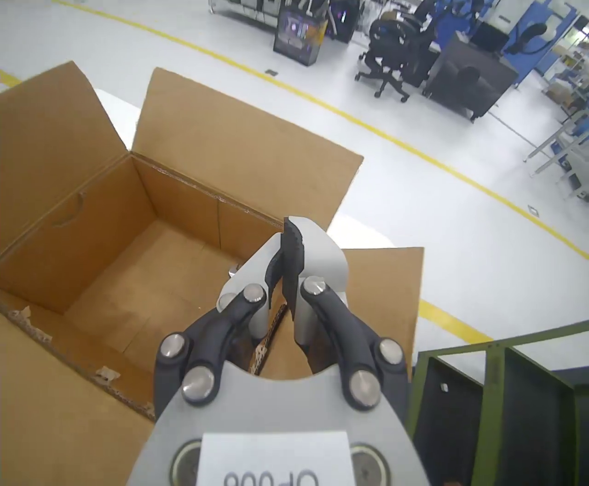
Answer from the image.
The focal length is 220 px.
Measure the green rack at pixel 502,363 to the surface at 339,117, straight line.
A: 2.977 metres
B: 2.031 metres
B
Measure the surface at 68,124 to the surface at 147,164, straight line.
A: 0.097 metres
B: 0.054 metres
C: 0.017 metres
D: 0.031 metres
A
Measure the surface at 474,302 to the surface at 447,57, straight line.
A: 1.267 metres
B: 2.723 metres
B
